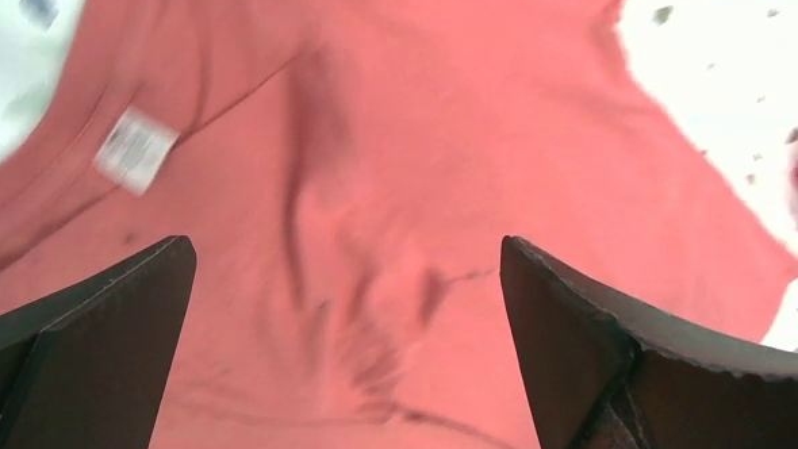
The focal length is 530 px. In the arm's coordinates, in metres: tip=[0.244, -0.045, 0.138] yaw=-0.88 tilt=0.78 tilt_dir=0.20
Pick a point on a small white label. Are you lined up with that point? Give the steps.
Small white label: pixel (135, 150)
Going straight down, the gripper lands at: (245, 170)
Gap right in the picture ≈ -0.050 m
Gap up in the picture ≈ 0.014 m
Picture right, in the arm's axes = (cos(yaw), sin(yaw)) = (cos(-0.88), sin(-0.88)) = (0.637, -0.771)
Picture up, in the arm's axes = (-sin(yaw), cos(yaw)) = (0.771, 0.637)
Move = gap right × picture right + gap up × picture up = -0.050 × (0.637, -0.771) + 0.014 × (0.771, 0.637) = (-0.021, 0.047) m
Goal = tip + move = (0.244, -0.045) + (-0.021, 0.047) = (0.223, 0.002) m
Length of the move = √((-0.021)² + 0.047²) = 0.051 m
Lined up (within 0.02 m)? 0.051 ≥ 0.02, so no
